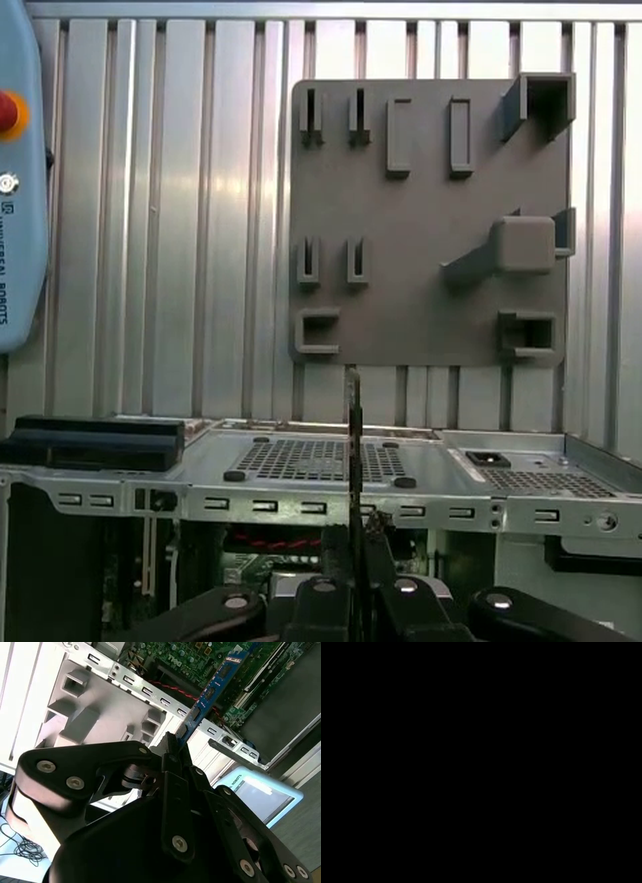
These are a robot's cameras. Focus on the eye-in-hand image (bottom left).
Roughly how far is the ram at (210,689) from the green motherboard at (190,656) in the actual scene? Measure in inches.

Roughly 8.6 inches

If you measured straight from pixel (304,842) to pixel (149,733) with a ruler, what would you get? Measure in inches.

Roughly 99.7 inches

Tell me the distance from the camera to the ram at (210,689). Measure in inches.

Roughly 5.8 inches

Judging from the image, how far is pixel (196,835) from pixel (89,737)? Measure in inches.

Roughly 14.7 inches

